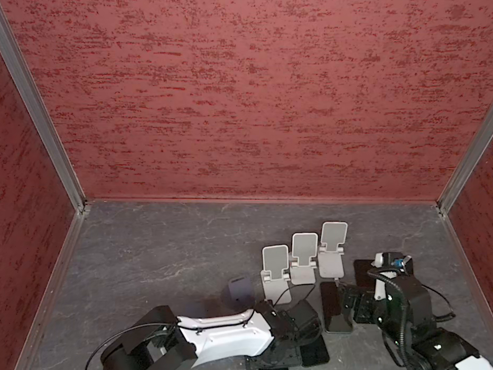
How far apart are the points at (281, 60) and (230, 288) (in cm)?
55.8
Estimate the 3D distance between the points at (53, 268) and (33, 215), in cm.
18.8
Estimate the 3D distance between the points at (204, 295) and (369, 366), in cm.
44.2
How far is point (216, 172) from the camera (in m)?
1.17
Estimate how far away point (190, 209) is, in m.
1.22
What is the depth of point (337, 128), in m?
1.05
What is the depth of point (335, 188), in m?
1.23
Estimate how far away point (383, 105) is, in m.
0.99
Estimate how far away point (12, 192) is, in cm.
92.4
